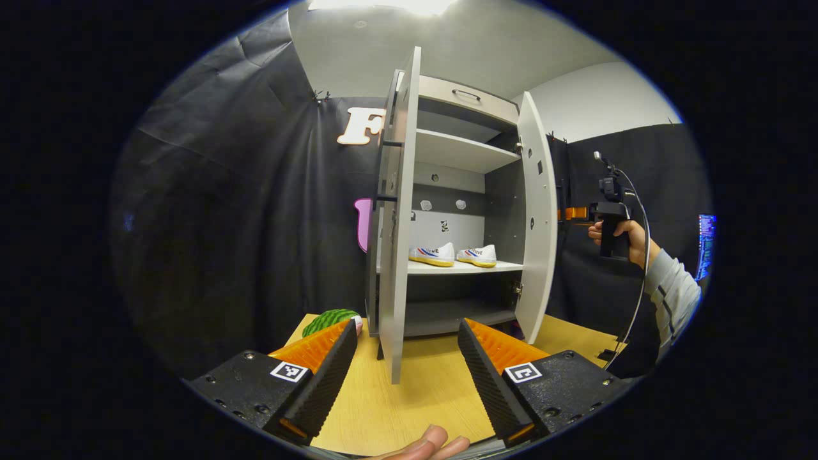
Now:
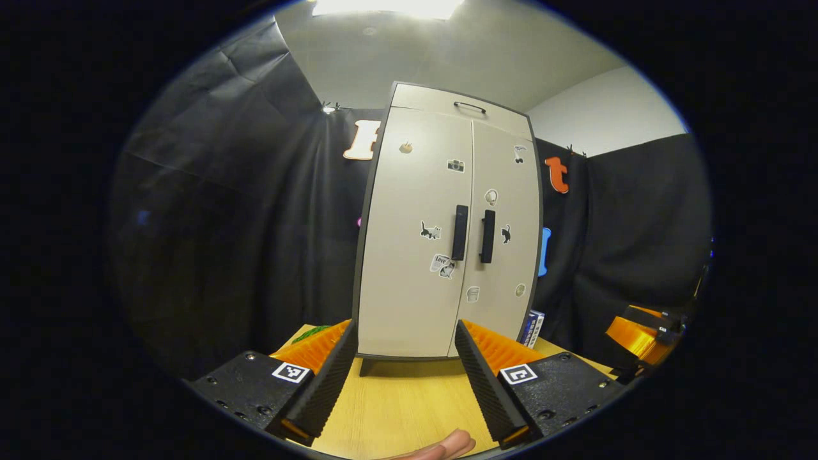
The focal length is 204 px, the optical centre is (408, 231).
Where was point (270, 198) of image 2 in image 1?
[268, 182]
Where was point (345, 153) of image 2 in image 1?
[338, 138]
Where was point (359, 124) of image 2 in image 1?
[351, 111]
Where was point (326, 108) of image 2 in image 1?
[318, 97]
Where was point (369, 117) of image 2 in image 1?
[361, 104]
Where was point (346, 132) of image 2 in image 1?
[338, 119]
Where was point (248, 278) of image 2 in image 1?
[248, 265]
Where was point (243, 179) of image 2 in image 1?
[245, 161]
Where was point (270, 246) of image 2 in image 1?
[267, 232]
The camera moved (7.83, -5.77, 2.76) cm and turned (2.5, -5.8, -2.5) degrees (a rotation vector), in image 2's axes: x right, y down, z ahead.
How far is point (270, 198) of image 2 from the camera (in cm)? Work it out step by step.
Same point in image 1: (268, 182)
Lens distortion: too large to triangulate
Estimated depth: about 64.6 cm
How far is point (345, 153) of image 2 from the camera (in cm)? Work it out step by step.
Same point in image 1: (338, 138)
Lens distortion: too large to triangulate
Estimated depth: about 92.4 cm
